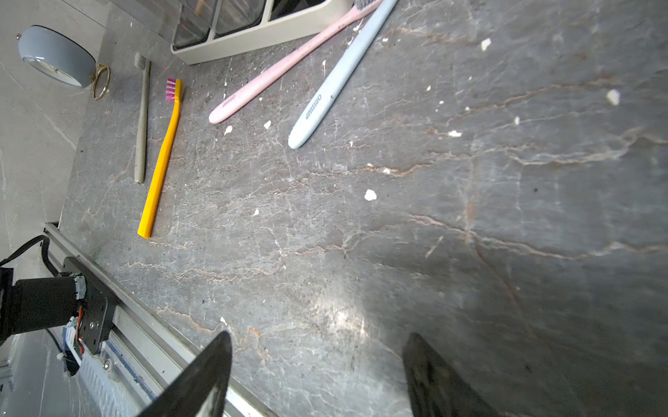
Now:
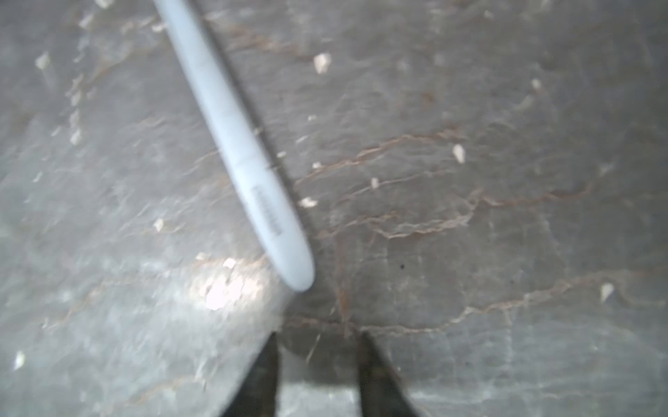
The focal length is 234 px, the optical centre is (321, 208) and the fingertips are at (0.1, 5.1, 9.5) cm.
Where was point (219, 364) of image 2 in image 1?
[360, 240]
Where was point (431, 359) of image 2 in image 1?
[559, 289]
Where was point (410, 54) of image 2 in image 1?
[566, 29]
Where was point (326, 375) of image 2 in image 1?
[440, 274]
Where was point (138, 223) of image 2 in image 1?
[341, 141]
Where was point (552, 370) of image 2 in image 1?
out of view
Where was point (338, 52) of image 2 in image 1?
[500, 36]
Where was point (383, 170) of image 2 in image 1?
[527, 111]
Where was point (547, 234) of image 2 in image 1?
out of view
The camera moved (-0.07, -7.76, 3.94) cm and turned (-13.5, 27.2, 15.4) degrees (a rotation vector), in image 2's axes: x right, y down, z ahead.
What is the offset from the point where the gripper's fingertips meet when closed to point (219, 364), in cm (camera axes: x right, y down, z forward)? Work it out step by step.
Same point in image 1: (360, 240)
Lens distortion: small
Corrected for the turn = (360, 240) rotated by (13.5, -27.2, -15.4) degrees = (247, 188)
Parallax in y = 188 − 364 = -176 px
Pixels from centre = 188 − 208 = -20 px
Depth = (focal length × move down − pixels from centre × move ahead) / parallax = (234 × (-7.76) − (-20) × 3.94) / (-176) = (-1815.84 − (-78.8)) / (-176) = -1737.04 / (-176) = 9.9 cm
Right of the camera ≈ -4.3 cm
Down from the camera ≈ 6.1 cm
From the fingertips = (right, down, depth) − fingertips = (-4.3, 6.1, 9.9) − (0.1, 5.1, 9.5) = (-4.4, 1.0, 0.4) cm
Between the fingers? maybe
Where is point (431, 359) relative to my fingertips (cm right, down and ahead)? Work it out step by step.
Same point in image 1: (559, 289)
Lens distortion: small
Corrected for the turn = (559, 289) rotated by (13.5, -27.2, -15.4) degrees = (399, 183)
Parallax in y = 183 − 359 = -176 px
Pixels from centre = 183 − 208 = -25 px
Depth = (focal length × move down − pixels from centre × move ahead) / parallax = (234 × (-7.76) − (-25) × 3.94) / (-176) = (-1815.84 − (-98.5)) / (-176) = -1717.34 / (-176) = 9.8 cm
Right of the camera ≈ 4.6 cm
Down from the camera ≈ 5.9 cm
From the fingertips = (right, down, depth) − fingertips = (4.6, 5.9, 9.8) − (0.1, 5.1, 9.5) = (4.5, 0.8, 0.3) cm
Between the fingers? maybe
